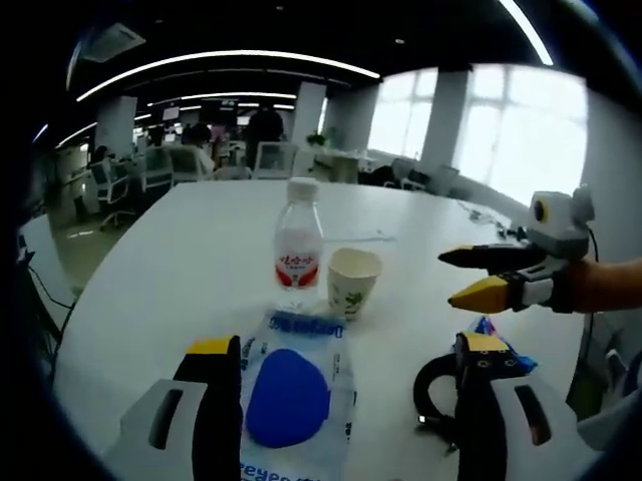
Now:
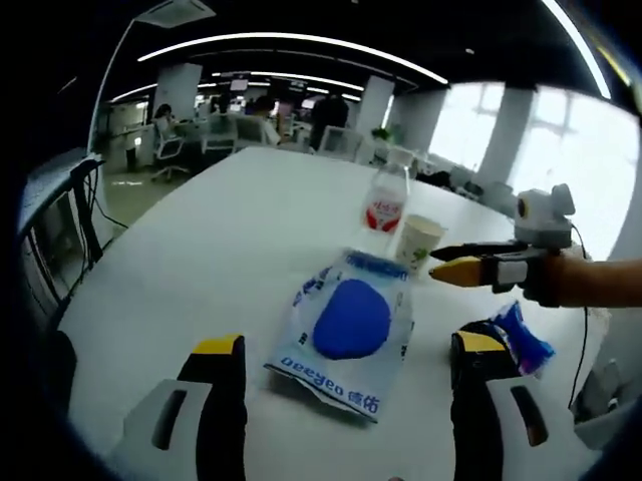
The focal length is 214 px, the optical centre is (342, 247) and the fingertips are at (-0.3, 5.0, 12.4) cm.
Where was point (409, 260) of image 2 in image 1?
[344, 306]
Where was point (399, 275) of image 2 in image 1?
[334, 330]
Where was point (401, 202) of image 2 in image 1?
[314, 249]
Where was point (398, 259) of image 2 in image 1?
[331, 307]
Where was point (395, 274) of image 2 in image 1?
[329, 330]
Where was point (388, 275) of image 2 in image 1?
[320, 333]
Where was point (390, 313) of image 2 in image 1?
[327, 384]
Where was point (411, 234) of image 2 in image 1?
[337, 281]
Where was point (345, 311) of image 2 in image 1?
[277, 389]
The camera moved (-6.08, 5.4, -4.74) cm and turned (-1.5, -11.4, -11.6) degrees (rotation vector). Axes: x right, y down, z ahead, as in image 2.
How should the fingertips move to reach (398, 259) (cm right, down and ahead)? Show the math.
Same point in image 1: (331, 307)
Lens distortion: small
Without the rotation = (331, 307) rotated by (1.5, 11.4, 11.6) degrees = (362, 302)
Disparity in y = 302 - 259 = 43 px
Pixels from centre = 302 - 247 = 55 px
Depth = (focal length × move down - pixels from centre × move ahead) / disparity = (214 × 5.4 - 55 × (-4.74)) / 43 = (1155.6 - (-260.7)) / 43 = 1416.3 / 43 = 32.9 cm
Right of the camera ≈ 8.9 cm
Down from the camera ≈ 1.9 cm
Offset = (right, down, depth) - fingertips = (8.9, 1.9, 32.9) - (-0.3, 5.0, 12.4) = (9.2, -3.1, 20.5) cm
Is that point where the fingertips would close? no
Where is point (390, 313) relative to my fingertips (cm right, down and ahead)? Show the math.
Same point in image 1: (327, 384)
Lens distortion: too large to triangulate
Depth ≈ 23.9 cm
Right of the camera ≈ 5.7 cm
Down from the camera ≈ 7.8 cm
Offset = (right, down, depth) - fingertips = (5.7, 7.8, 23.9) - (-0.3, 5.0, 12.4) = (6.0, 2.8, 11.5) cm
Is that point where the fingertips would close? no
